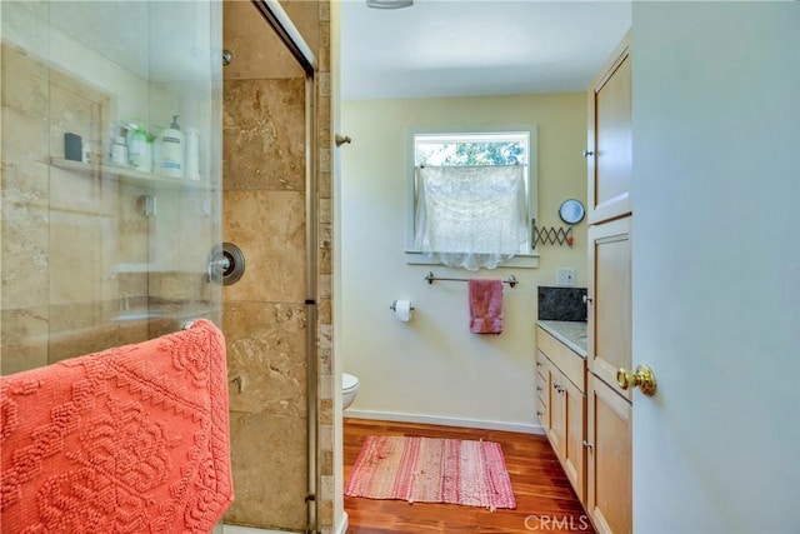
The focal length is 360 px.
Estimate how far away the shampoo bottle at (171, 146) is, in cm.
92.7
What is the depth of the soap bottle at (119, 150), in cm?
85.9
